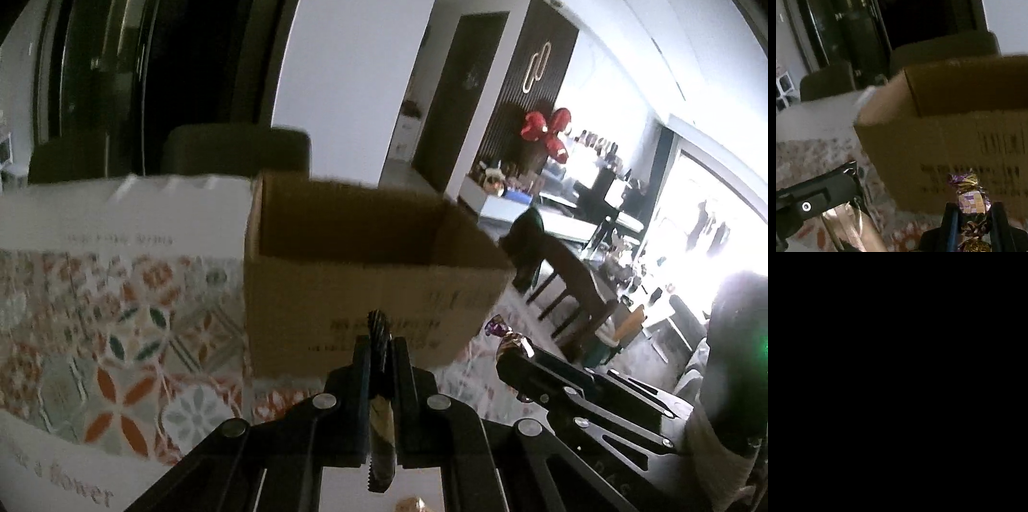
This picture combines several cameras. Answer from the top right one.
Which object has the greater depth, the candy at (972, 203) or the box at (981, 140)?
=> The box.
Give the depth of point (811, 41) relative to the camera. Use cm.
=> ~194.5 cm.
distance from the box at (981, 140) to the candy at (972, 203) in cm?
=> ~9.7 cm.
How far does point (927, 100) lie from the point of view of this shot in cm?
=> ~36.7 cm.
